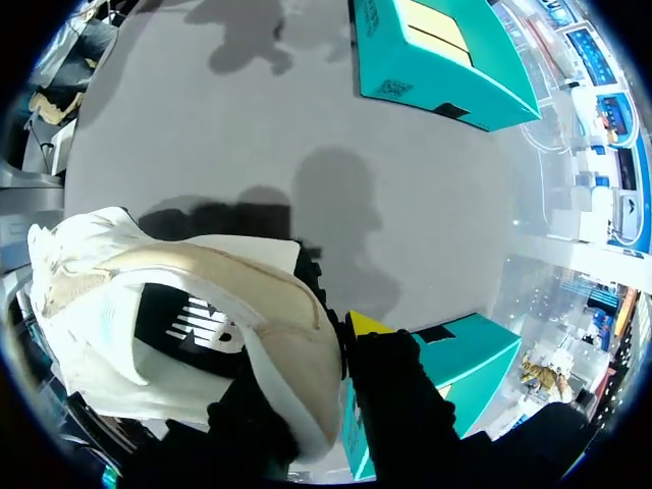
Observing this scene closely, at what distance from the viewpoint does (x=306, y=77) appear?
25.6cm

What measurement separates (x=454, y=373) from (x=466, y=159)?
0.354 metres

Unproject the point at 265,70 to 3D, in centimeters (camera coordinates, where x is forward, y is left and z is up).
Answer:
(24.2, 9.7, 24.3)

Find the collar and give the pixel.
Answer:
(367, 324)

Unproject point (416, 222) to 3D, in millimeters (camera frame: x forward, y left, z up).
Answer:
(316, -132, 19)

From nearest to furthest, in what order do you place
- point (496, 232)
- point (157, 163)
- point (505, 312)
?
point (157, 163) → point (496, 232) → point (505, 312)

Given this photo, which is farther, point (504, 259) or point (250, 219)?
point (504, 259)

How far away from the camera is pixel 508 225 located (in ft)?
1.208

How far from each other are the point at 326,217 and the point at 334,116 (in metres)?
0.144

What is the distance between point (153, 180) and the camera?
0.231 metres

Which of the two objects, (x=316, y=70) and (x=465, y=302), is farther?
(x=465, y=302)

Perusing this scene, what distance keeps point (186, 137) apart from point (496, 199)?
0.566 m

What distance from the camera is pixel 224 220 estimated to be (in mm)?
263

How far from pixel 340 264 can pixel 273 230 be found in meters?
0.103

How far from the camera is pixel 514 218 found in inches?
14.64

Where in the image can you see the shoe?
[205,307]

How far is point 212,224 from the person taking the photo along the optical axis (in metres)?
0.260

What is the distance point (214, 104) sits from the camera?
0.773ft

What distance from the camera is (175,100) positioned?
0.219 m
